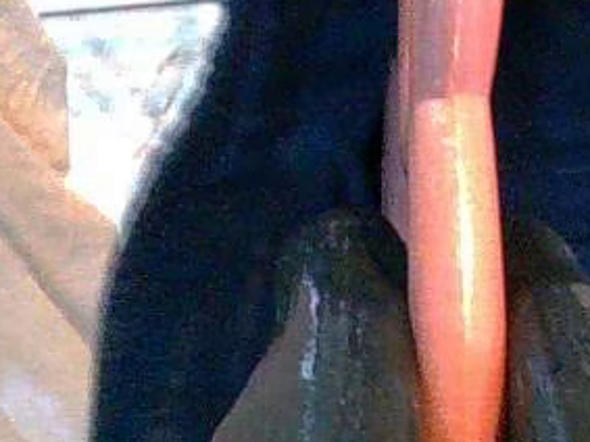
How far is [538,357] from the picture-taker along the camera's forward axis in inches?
2.52

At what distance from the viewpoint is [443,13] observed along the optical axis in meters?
0.073

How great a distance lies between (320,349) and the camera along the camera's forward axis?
0.066m

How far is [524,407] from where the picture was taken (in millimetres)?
63

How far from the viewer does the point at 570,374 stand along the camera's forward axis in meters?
0.062

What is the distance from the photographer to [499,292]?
0.070 metres
